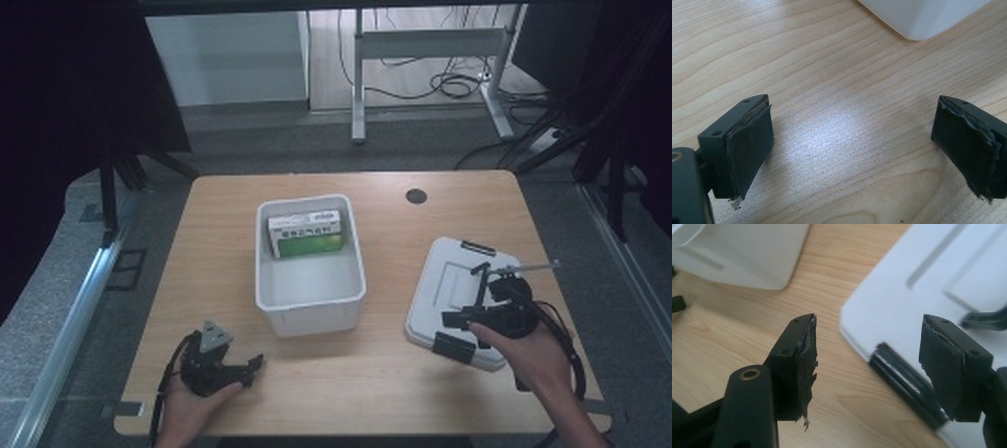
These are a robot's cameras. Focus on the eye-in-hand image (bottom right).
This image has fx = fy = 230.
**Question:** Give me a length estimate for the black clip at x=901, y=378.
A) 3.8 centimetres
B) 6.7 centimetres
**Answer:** B

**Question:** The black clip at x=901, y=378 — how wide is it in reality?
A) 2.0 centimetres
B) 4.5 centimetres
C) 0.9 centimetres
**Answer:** A

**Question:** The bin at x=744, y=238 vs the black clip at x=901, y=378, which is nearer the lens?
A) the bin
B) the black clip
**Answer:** B

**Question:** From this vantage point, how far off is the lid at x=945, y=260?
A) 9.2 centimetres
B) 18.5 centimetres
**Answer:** B

